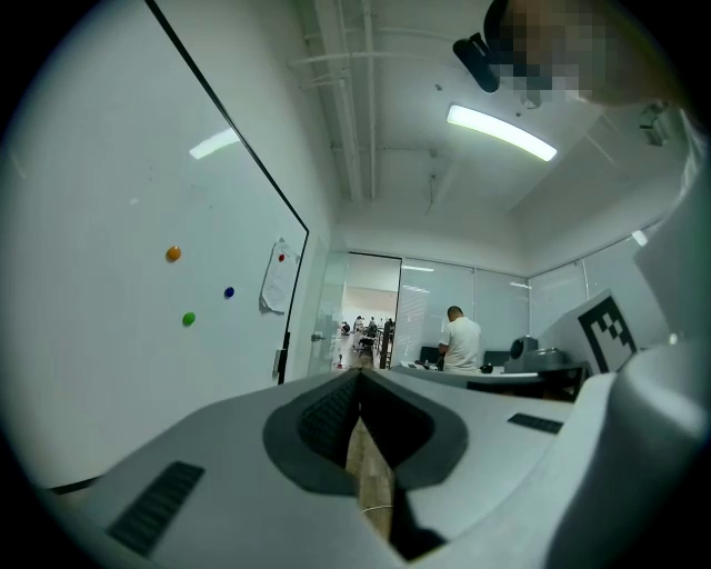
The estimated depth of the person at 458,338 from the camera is 1.56 meters.
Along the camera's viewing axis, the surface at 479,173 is 1.97 meters out.
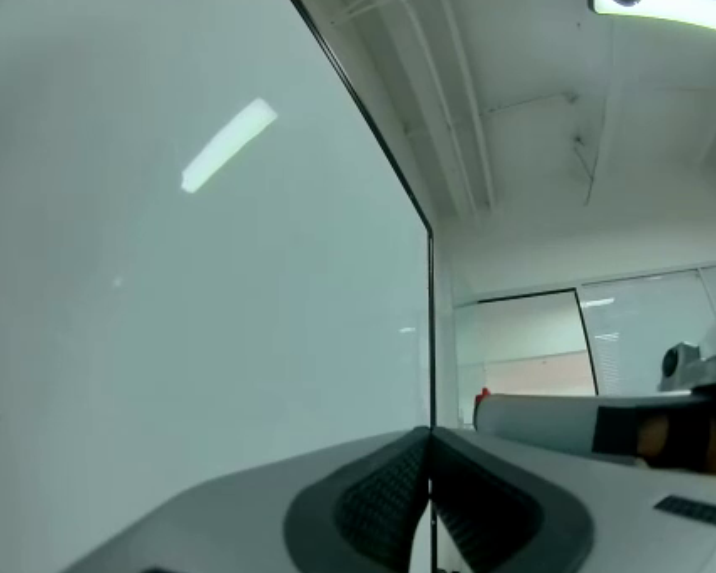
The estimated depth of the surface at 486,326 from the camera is 2.00 meters.
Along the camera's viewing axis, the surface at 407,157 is 1.98 meters out.
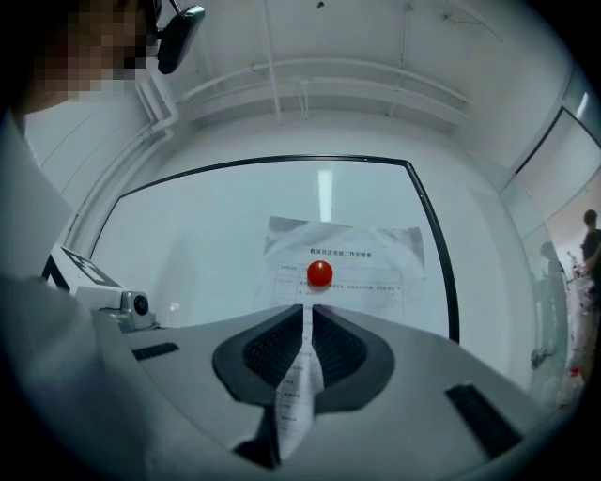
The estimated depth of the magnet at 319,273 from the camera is 0.15 meters.
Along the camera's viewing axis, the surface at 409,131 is 1.12 meters out.
